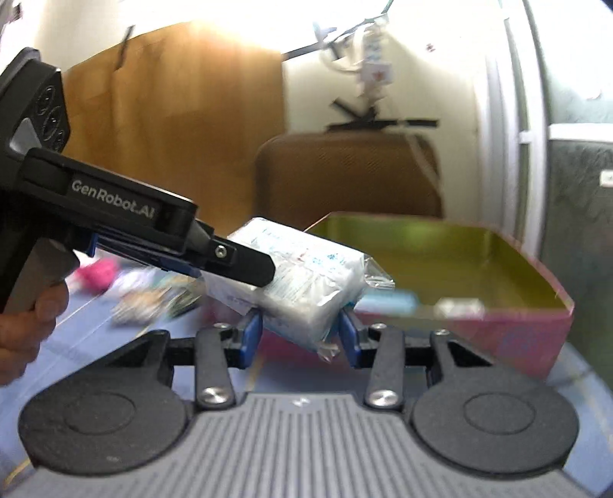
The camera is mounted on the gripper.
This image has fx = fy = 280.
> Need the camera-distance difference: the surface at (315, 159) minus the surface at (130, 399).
46.9 cm
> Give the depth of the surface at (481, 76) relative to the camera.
43.8 cm
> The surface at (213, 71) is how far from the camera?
49.7 cm
